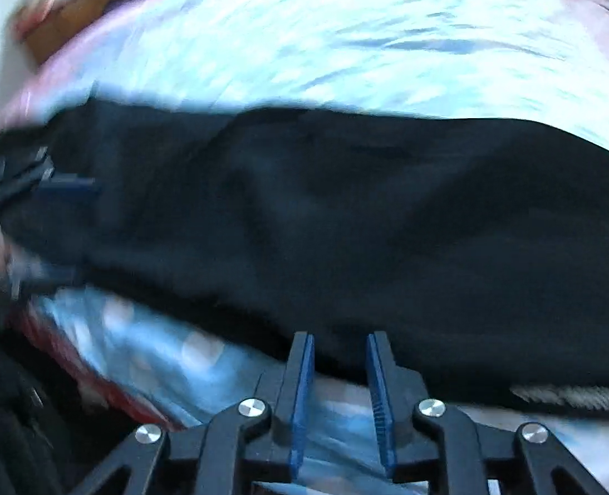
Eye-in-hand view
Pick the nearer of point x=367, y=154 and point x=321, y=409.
Point x=321, y=409

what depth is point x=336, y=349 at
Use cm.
13.9 centimeters

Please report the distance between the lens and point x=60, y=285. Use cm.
17.7 centimeters

